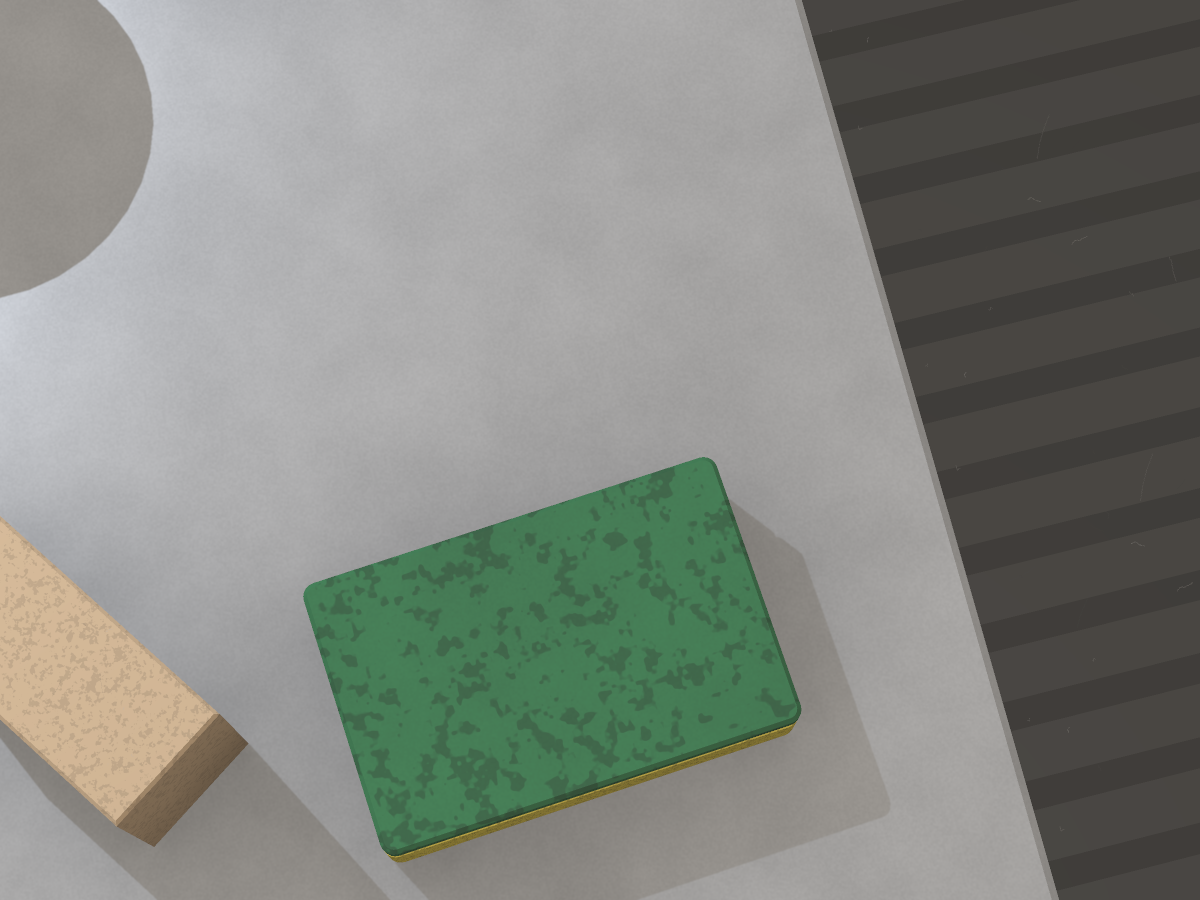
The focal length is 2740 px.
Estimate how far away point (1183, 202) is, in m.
1.540
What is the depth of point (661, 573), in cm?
61.0
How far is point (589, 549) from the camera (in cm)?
61.1
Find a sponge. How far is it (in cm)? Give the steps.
Pixel: (551, 659)
Endpoints: (343, 727), (759, 589)
Size in pixels = √((759 - 343)² + (727 - 589)²) = 438 px
Physical size ≈ 9.7 cm
Depth = focal length · physical size / size in pixels = 2740 · 9.7 / 438 = 60.7 cm
